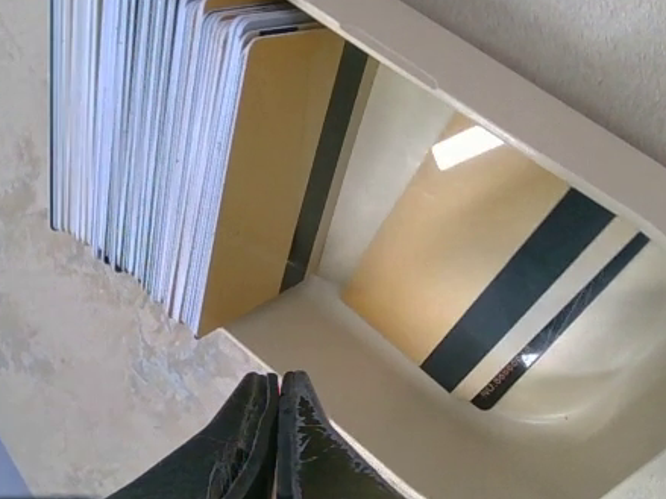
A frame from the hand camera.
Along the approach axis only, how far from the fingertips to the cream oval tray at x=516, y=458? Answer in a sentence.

The along-axis distance from the fingertips to the cream oval tray works out to 9 mm.

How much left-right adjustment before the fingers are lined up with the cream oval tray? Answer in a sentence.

Measured sideways from the fingers, the position of the cream oval tray is 68 mm to the right.

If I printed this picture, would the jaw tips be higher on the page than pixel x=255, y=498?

Yes.

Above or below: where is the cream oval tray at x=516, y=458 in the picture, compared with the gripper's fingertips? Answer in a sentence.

The cream oval tray at x=516, y=458 appears below the gripper's fingertips in the picture.

